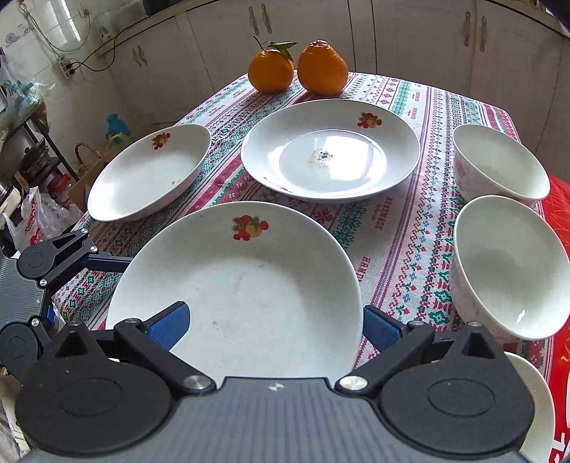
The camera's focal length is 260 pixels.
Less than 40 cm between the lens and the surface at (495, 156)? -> Yes
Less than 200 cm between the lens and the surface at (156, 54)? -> Yes
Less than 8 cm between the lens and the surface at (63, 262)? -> No
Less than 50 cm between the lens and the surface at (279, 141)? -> Yes
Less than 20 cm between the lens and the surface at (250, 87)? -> No
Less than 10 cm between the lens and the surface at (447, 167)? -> No
